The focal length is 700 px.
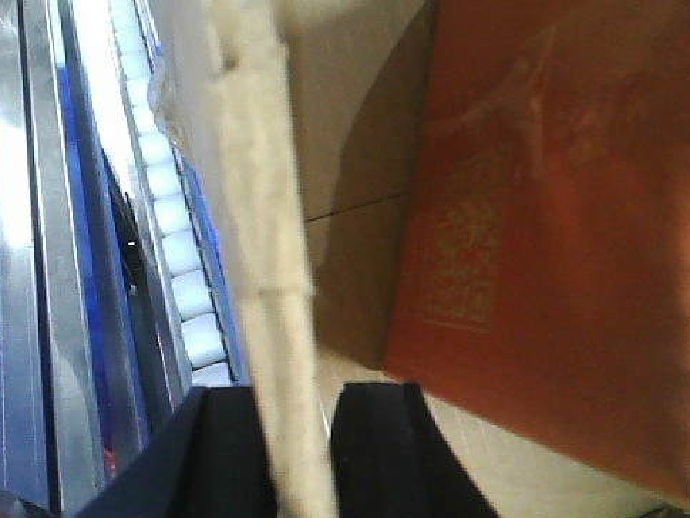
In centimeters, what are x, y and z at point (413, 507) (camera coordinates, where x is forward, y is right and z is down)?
(7.8, 0.7, 2.7)

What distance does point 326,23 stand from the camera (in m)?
0.277

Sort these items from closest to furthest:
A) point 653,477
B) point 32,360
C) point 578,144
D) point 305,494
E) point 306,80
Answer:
point 305,494 < point 653,477 < point 578,144 < point 306,80 < point 32,360

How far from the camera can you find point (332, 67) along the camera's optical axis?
0.916ft

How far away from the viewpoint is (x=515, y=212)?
0.731 ft

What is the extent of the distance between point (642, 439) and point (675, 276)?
0.036 m

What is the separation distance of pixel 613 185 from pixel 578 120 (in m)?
0.027

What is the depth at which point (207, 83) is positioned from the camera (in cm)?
7.1

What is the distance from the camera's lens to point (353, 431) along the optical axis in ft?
0.303

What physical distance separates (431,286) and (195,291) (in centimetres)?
22.2

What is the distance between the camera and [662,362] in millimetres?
157

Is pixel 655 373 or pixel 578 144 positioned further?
pixel 578 144

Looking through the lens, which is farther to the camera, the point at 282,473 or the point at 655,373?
the point at 655,373

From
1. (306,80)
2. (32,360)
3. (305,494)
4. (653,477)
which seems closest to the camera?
(305,494)

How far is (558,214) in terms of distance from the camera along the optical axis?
0.660 ft

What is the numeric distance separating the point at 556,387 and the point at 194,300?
290mm

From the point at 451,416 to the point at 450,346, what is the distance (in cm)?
5.1

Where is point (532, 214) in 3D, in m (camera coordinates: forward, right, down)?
(0.214, 0.056, -0.013)

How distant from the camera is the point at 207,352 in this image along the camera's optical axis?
42.8cm

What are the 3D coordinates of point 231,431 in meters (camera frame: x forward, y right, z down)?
(0.094, -0.015, 0.023)

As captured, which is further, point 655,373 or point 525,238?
point 525,238

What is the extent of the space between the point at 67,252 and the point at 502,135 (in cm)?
30.9

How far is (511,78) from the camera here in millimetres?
237
